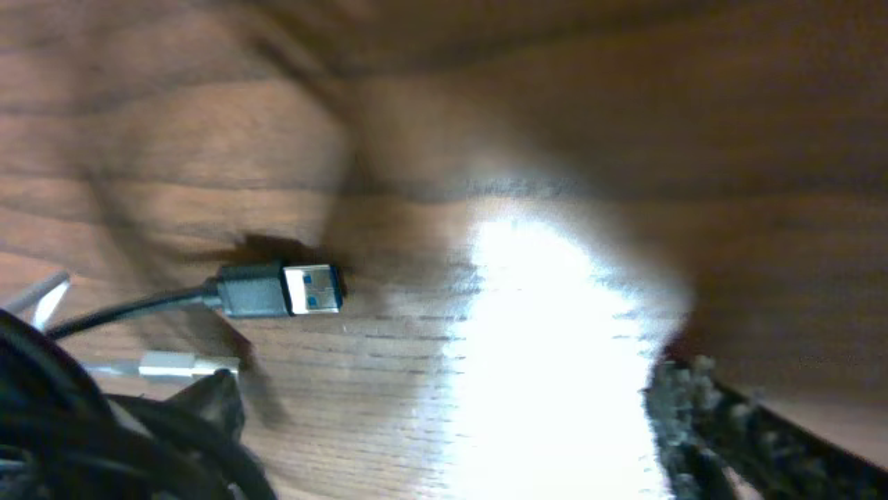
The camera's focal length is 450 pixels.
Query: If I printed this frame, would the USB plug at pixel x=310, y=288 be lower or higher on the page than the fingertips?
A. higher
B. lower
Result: A.
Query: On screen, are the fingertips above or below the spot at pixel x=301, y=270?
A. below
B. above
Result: A.
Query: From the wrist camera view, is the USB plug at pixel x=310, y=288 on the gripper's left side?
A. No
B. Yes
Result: B.
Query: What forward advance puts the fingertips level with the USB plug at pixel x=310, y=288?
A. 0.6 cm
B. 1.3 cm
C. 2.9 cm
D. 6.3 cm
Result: C.
